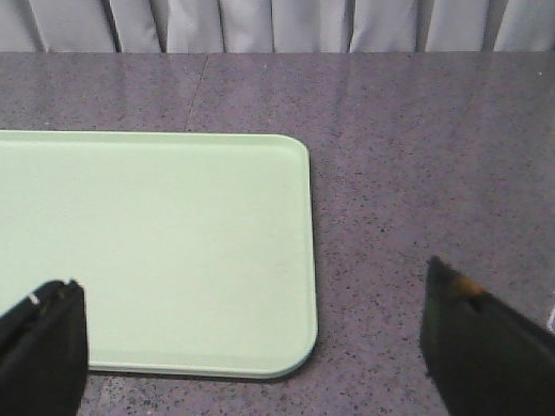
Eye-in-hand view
Prompt: The gripper must shift which way to line up with the light-green tray at (183,230), left or right?
Response: Left

Prompt: Depth of the light-green tray at (183,230) from the viewer? Round it.
Response: 17 inches

